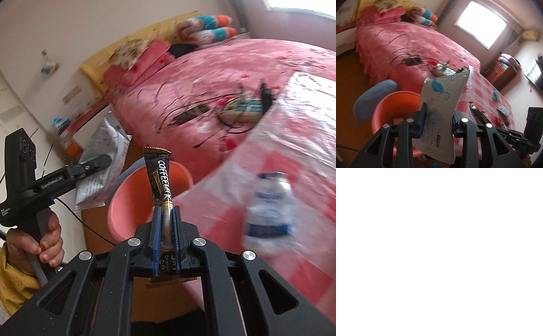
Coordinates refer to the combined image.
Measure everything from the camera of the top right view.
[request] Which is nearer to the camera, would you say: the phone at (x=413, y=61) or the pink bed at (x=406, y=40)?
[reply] That would be the phone.
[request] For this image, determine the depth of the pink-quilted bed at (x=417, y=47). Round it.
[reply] Looks like 25 inches.
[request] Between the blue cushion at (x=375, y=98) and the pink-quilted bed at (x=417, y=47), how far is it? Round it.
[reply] It comes to 22 inches.
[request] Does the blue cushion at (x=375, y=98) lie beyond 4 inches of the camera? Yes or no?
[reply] yes
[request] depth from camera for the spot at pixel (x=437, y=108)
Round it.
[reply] It's 4 inches away.
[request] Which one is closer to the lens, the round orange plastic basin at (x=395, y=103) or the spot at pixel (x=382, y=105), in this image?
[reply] The spot at pixel (x=382, y=105) is nearer.
